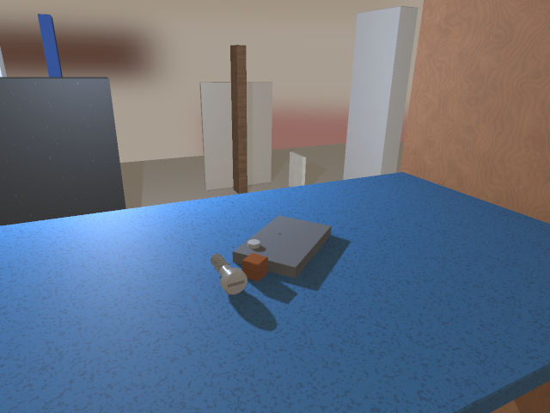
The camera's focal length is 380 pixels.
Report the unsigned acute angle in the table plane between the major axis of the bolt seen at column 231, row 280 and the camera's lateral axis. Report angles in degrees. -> 61
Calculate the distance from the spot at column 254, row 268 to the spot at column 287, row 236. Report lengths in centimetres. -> 13.5
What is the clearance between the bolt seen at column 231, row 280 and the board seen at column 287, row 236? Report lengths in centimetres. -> 2.7
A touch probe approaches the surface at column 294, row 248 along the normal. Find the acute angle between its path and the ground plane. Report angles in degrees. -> 90
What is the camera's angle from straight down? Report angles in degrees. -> 69
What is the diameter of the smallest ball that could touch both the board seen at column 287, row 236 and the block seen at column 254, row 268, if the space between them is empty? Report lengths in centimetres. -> 0.5
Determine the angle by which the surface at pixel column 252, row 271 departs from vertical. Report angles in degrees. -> 0
